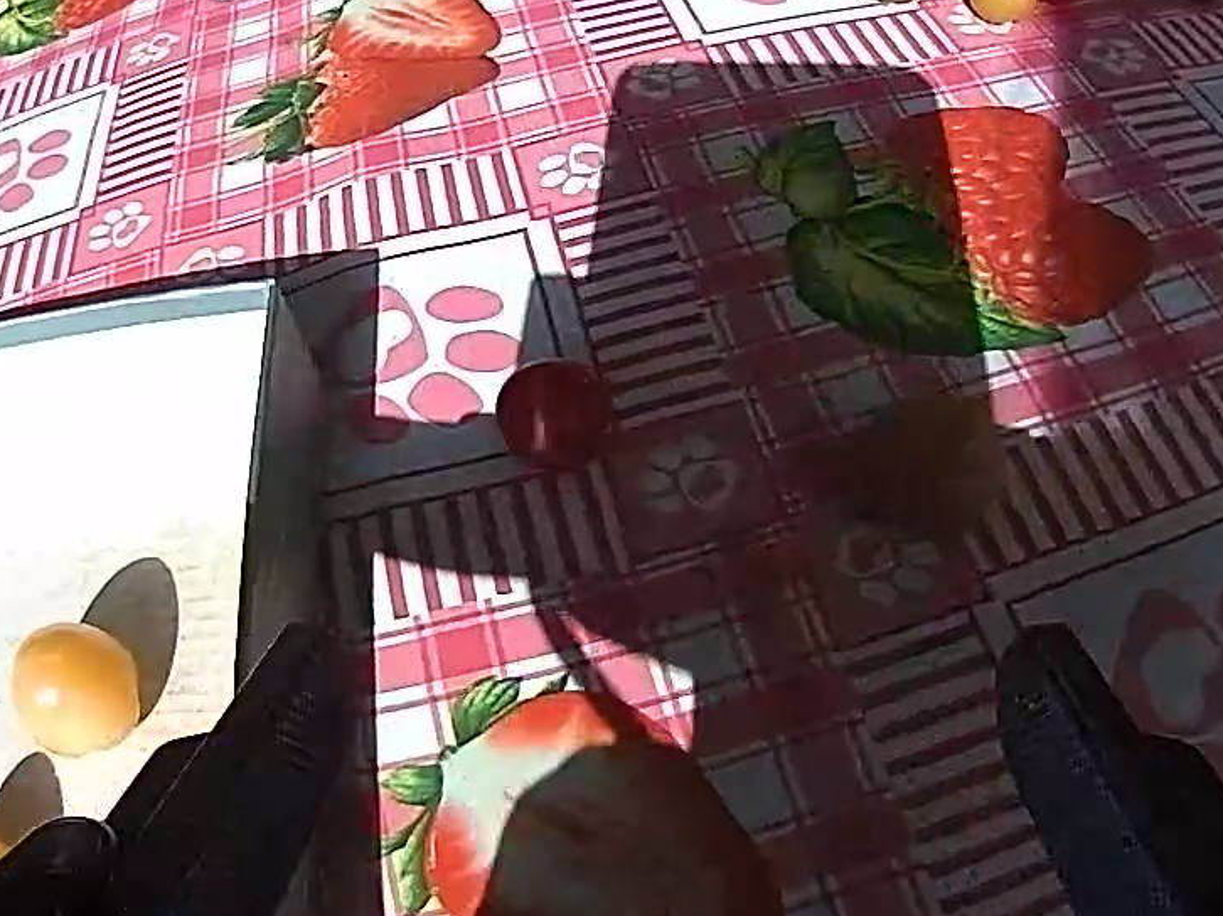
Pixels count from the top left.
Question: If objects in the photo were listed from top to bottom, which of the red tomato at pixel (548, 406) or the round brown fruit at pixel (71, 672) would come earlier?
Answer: the red tomato

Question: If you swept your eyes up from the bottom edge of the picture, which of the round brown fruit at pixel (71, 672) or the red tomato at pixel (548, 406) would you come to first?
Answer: the round brown fruit

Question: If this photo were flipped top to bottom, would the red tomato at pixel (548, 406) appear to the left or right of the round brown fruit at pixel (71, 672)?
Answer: right

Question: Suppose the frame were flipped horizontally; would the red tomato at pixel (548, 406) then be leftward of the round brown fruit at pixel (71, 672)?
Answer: yes

